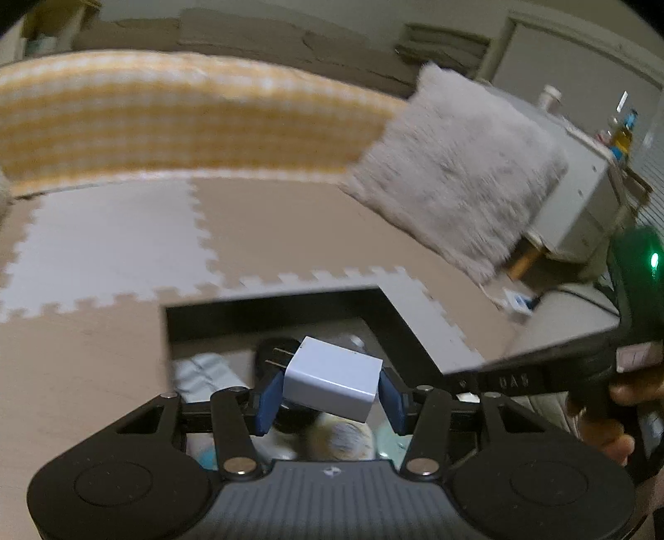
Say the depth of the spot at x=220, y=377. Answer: ~231 millimeters
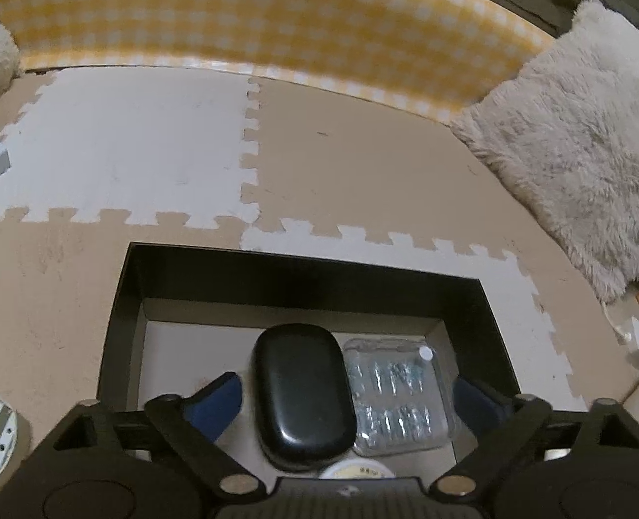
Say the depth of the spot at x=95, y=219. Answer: ~241 millimeters
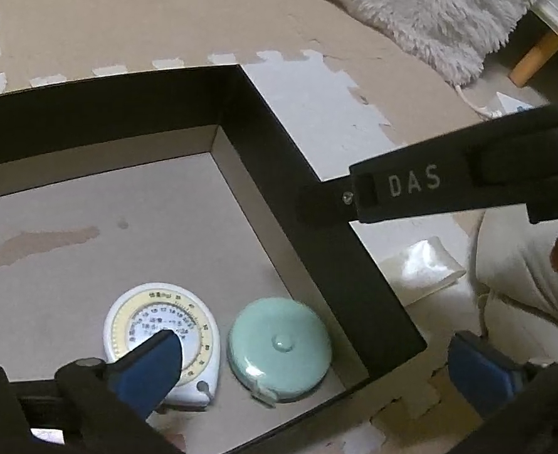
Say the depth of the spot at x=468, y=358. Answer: ~121 millimeters
